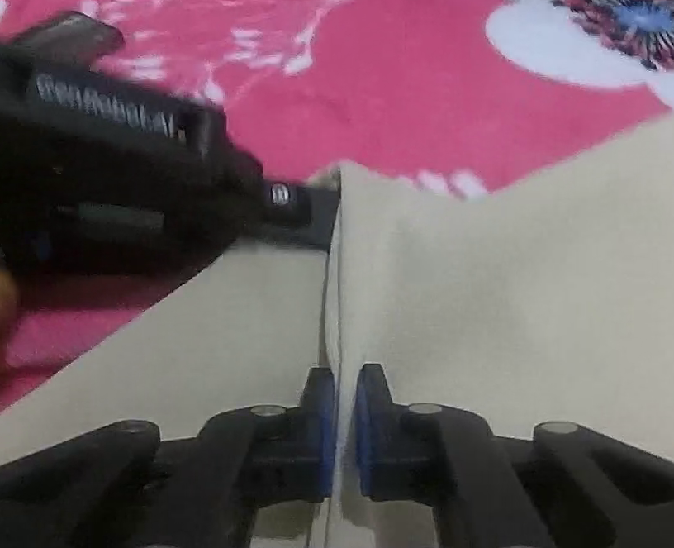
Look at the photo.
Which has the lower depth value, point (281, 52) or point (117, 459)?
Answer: point (117, 459)
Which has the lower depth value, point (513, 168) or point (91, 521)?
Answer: point (91, 521)
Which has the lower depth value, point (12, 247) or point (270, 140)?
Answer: point (12, 247)
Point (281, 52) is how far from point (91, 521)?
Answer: 276 mm
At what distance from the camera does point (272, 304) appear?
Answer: 158 mm
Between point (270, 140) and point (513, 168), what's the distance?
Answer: 101 mm
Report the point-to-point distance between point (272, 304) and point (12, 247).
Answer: 86 mm
